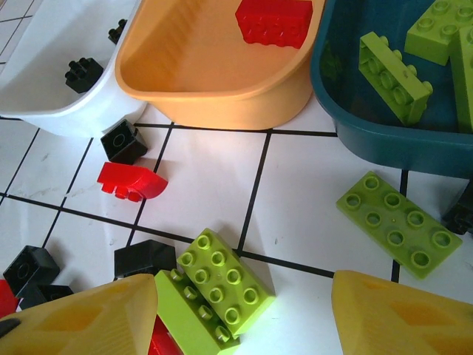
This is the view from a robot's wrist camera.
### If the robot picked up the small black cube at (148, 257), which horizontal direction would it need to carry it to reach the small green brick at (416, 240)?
right

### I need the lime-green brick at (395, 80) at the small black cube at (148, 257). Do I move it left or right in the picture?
left

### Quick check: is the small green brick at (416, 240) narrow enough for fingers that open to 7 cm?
yes

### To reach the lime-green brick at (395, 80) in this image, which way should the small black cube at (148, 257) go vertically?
up

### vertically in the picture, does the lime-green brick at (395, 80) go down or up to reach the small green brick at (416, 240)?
down

